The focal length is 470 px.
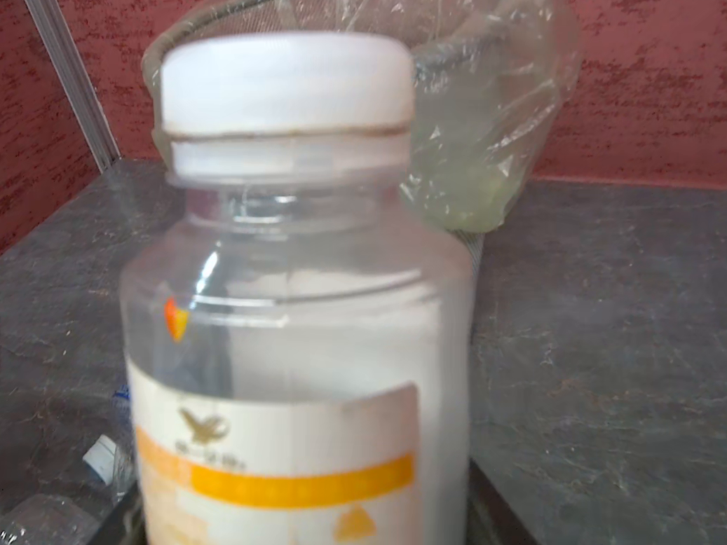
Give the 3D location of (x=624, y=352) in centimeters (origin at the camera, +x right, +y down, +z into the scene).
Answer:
(22.0, 6.1, 45.1)

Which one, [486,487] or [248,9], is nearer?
[486,487]

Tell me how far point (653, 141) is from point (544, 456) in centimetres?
40.8

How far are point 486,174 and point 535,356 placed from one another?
0.236 meters

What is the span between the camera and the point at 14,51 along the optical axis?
26.32 inches

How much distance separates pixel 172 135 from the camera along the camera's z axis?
0.062 metres

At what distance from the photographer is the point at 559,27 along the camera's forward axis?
318mm

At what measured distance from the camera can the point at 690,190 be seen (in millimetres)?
599

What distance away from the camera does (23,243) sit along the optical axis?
662mm

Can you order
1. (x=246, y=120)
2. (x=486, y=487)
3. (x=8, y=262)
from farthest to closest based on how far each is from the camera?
1. (x=8, y=262)
2. (x=486, y=487)
3. (x=246, y=120)

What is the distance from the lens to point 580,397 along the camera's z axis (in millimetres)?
424

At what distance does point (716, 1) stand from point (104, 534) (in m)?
0.649

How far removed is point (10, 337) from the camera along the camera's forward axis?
20.52 inches

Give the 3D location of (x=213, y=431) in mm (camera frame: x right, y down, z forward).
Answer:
(-19, 19, 60)

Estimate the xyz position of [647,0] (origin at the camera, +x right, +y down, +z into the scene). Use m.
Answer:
(0.293, -0.269, 0.510)

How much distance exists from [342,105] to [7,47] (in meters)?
0.882

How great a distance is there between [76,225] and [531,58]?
69.3cm

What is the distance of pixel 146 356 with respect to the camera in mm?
63

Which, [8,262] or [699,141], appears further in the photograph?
[8,262]

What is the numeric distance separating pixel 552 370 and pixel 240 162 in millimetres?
429

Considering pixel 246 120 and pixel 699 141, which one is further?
pixel 699 141

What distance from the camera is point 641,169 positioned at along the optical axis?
2.066 ft

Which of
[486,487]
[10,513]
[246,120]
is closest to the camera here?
[246,120]
